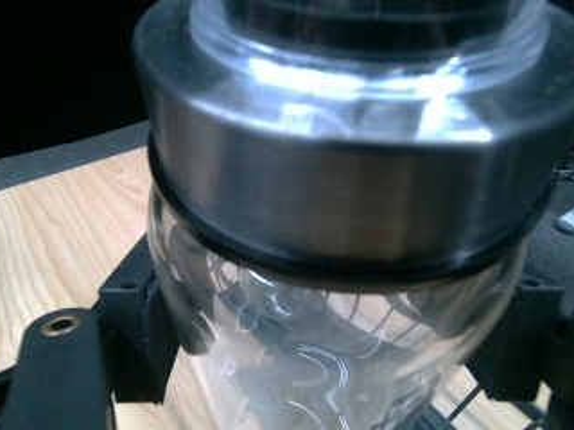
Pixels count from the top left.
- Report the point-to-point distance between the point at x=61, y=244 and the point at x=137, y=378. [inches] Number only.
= 14.3
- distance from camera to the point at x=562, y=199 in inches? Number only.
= 63.8
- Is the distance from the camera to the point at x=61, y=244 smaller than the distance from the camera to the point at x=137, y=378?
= no
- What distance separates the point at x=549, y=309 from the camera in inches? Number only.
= 2.9
